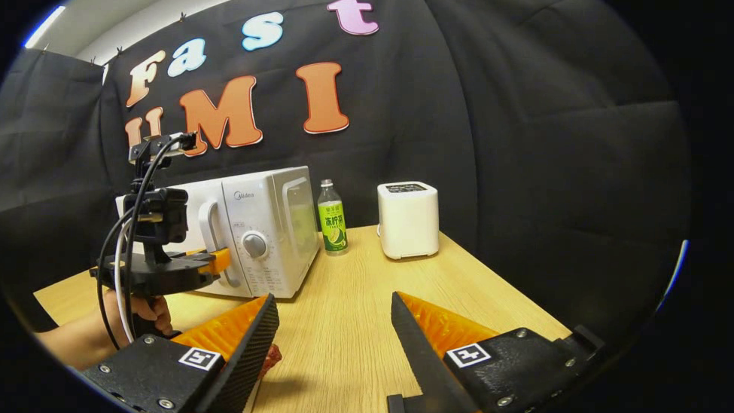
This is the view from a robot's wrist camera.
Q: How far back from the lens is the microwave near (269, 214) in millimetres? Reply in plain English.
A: It's about 334 mm away.
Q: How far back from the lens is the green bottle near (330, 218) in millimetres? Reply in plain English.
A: It's about 571 mm away.
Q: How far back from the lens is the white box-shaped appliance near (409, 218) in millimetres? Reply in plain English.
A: It's about 475 mm away.
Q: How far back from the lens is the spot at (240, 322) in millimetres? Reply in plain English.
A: It's about 106 mm away.
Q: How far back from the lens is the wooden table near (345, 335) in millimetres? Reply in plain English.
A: It's about 286 mm away.
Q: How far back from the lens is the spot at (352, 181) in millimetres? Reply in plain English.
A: It's about 792 mm away.
